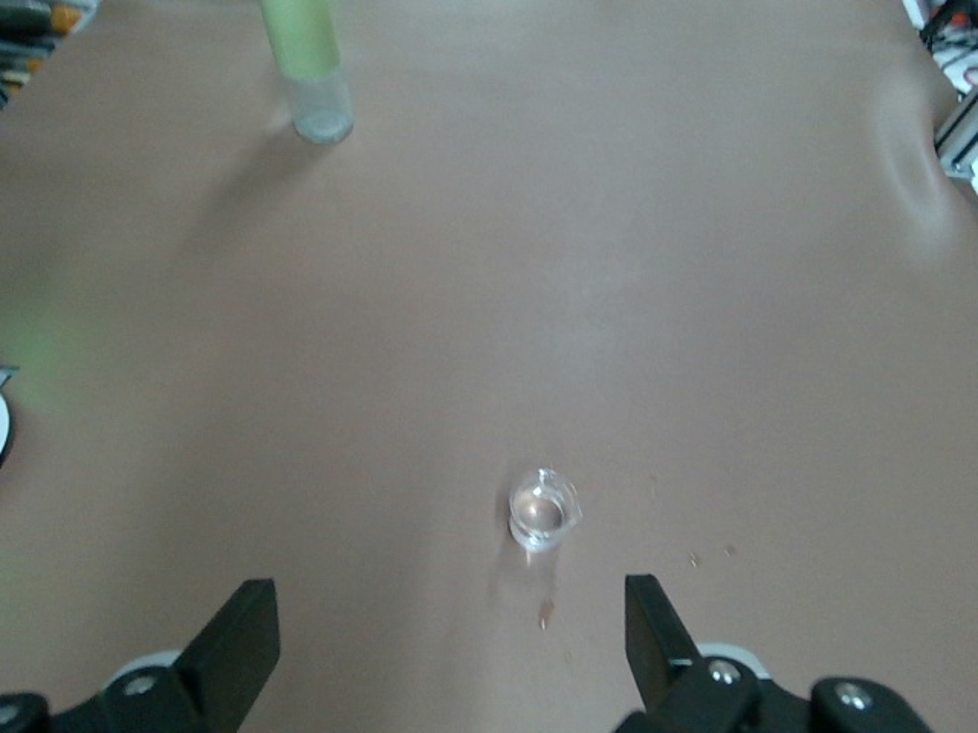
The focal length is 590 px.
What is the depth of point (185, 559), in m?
0.468
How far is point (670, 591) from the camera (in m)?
0.464
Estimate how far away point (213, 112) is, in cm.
74.4
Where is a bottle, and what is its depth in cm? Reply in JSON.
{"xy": [297, 23], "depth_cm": 59.4}
